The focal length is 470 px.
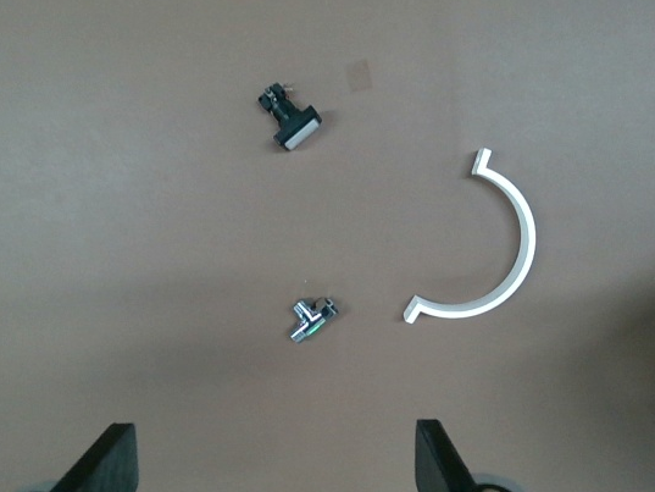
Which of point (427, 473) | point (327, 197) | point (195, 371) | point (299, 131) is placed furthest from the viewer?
point (195, 371)

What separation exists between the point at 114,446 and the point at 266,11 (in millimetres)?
460

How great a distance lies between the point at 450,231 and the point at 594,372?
221 mm

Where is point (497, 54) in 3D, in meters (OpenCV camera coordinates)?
(0.168, -0.190, 0.477)

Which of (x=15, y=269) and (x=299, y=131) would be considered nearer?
(x=299, y=131)

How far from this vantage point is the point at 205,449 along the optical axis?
55.2 centimetres

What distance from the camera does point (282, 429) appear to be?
0.543 meters

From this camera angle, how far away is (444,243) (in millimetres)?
505

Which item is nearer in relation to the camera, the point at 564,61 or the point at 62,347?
the point at 564,61

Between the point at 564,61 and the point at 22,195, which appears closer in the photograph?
the point at 564,61

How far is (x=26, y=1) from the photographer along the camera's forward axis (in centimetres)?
49.3

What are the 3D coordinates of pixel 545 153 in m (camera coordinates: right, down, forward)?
(0.221, -0.094, 0.488)

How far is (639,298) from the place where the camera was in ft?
1.649

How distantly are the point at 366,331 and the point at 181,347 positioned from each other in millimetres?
213

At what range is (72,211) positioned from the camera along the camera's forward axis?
0.521 metres

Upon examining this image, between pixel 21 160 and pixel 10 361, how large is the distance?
0.242m

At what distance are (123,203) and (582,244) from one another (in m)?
0.493

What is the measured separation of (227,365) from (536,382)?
1.125 feet

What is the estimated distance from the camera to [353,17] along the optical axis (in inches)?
18.86

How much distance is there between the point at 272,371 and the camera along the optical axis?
534mm

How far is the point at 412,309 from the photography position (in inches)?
19.71

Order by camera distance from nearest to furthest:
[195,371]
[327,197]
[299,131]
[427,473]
[427,473] < [299,131] < [327,197] < [195,371]

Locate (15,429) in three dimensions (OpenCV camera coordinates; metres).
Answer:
(-0.387, 0.227, 0.562)
